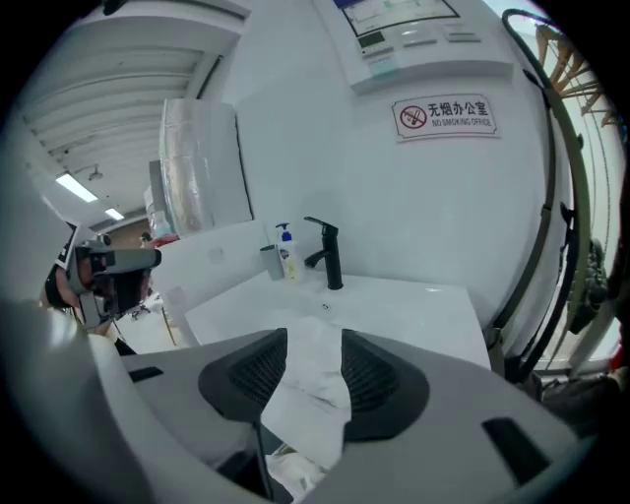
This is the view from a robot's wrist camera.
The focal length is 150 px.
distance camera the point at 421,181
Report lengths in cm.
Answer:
29.1 cm
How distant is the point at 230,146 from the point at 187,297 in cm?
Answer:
71.6 cm
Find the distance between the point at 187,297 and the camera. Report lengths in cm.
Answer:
43.1 cm
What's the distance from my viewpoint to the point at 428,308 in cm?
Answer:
27.0 cm
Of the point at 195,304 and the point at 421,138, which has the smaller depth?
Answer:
the point at 421,138
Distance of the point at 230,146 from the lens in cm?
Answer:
58.1 cm
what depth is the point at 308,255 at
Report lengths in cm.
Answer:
58.4 cm
